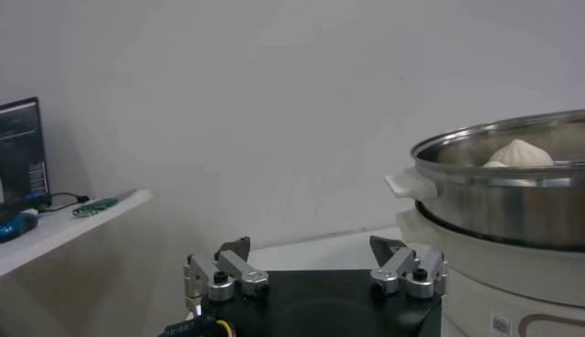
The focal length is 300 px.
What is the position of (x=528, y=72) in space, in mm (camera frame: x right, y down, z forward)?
(475, -200, 604)

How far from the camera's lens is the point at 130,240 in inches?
31.24

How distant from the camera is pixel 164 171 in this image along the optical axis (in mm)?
740

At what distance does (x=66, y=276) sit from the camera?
0.84m

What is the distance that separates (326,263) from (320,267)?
2.0 cm

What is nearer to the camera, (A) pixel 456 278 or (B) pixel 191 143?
(A) pixel 456 278

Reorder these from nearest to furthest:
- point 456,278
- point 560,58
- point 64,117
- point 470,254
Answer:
point 470,254
point 456,278
point 560,58
point 64,117

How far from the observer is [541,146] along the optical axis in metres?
0.45

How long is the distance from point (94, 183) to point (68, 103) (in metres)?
0.20

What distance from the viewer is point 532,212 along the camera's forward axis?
9.96 inches

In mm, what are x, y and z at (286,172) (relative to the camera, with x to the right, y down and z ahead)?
(-21, 3, 708)

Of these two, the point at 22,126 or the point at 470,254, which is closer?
the point at 470,254

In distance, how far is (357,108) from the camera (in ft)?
2.16

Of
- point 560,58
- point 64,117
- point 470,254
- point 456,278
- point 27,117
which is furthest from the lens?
point 64,117

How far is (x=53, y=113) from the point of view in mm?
737

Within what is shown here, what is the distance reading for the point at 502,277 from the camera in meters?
0.29

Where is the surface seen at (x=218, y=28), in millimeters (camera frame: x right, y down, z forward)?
(-169, -311, 653)

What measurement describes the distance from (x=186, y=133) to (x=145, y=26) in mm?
252

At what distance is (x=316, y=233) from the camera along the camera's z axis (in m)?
0.73

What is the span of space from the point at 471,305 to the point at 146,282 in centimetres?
78.9

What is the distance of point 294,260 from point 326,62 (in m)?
0.43

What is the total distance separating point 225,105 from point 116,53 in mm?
282

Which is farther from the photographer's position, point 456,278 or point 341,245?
point 341,245
